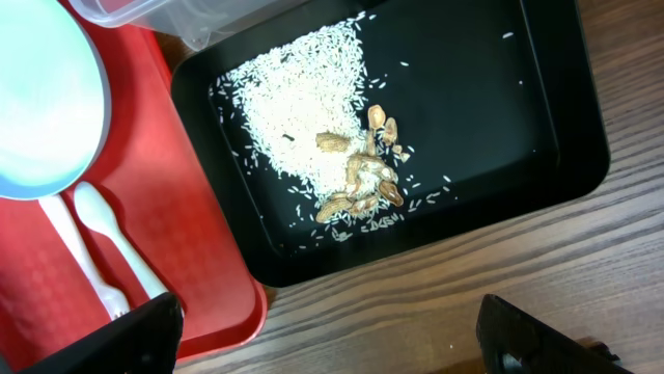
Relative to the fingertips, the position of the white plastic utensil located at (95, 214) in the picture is higher.
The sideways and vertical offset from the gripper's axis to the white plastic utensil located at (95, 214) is 214 millimetres to the left and 79 millimetres down.
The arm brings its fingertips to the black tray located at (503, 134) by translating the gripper 134 millimetres to the right, 0 millimetres up and 181 millimetres forward.
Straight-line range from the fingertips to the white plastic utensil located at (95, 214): 299 millimetres.
